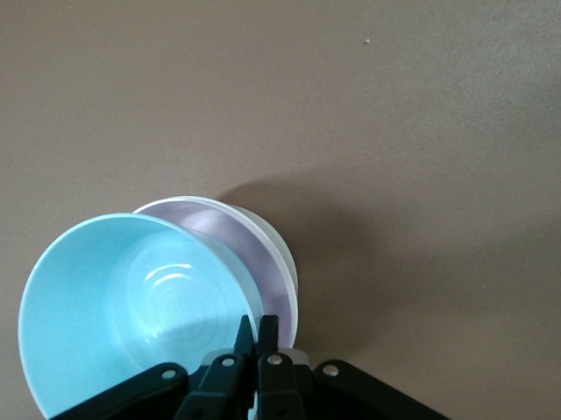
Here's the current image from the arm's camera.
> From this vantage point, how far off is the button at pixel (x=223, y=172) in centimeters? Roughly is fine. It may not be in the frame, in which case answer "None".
None
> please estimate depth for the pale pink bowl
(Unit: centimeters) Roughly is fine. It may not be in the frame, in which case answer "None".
20 cm
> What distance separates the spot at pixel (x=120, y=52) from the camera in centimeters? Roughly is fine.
23 cm
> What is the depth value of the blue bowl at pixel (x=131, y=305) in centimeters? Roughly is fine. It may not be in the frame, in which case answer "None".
18 cm
